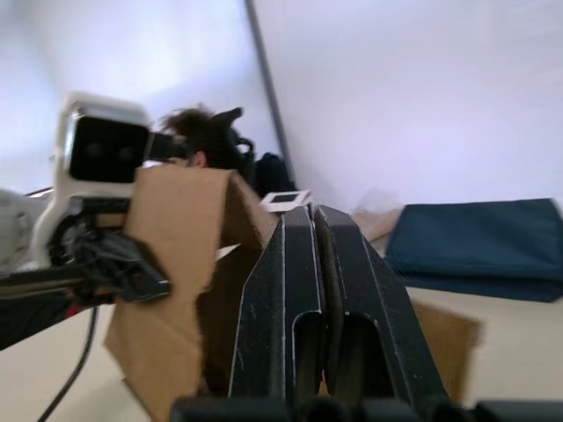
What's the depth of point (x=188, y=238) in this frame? Measured from the camera, point (x=188, y=238) is 5.2 inches away.
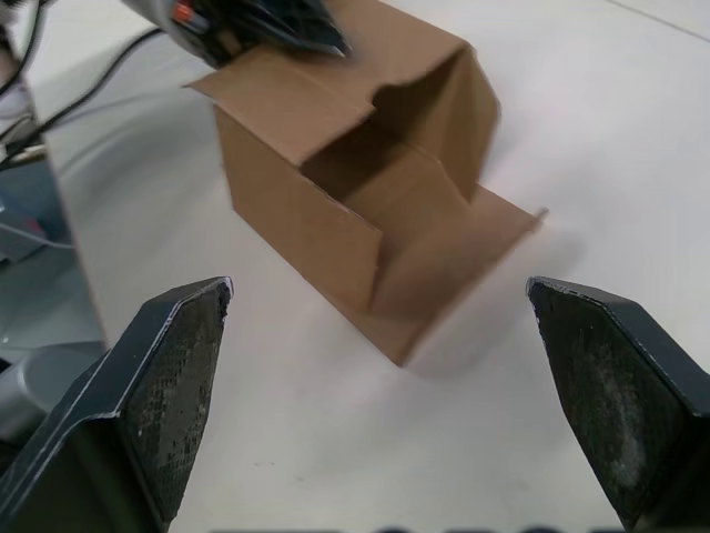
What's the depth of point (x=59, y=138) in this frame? Measured from the camera, point (x=59, y=138) is 12.5 inches away.
